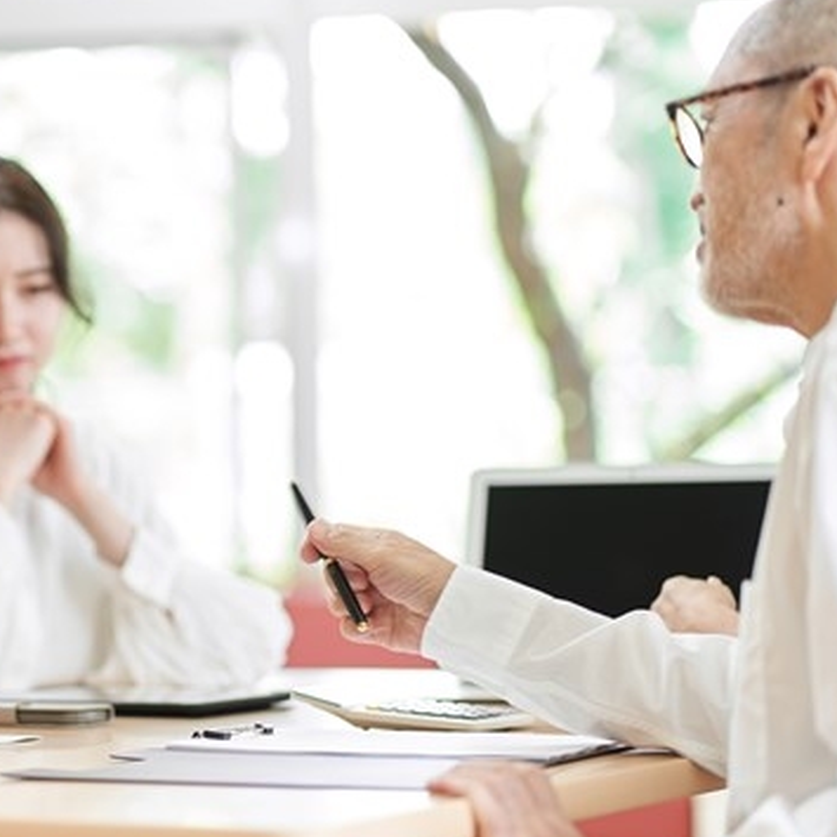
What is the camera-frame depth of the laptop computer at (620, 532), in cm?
447.5
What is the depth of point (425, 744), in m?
3.77
